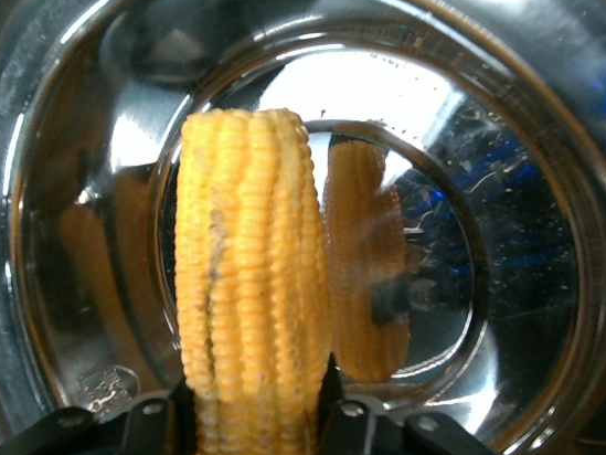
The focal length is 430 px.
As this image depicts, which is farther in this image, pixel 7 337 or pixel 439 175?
pixel 7 337

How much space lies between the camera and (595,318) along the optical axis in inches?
5.64

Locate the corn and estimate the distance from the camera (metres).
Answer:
(254, 319), 0.117 metres

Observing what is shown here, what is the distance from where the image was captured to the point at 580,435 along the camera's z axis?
0.147 metres

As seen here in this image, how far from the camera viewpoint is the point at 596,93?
0.336 feet

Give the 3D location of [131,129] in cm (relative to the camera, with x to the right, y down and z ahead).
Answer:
(-7.2, -4.1, 17.7)

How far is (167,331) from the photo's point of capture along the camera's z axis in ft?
0.708

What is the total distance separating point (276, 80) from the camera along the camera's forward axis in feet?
0.545

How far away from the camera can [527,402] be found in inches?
6.39

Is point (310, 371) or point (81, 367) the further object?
point (81, 367)

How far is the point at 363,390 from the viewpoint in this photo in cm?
17.5

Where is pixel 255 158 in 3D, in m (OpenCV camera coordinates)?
(-0.013, -0.019, 0.115)

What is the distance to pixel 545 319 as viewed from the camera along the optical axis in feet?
0.506

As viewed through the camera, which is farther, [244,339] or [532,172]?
[532,172]

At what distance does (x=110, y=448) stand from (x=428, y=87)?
14.5 centimetres

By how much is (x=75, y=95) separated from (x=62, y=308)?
97 mm

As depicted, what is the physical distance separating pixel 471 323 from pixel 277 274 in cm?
9.2

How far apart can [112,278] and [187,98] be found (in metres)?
0.094
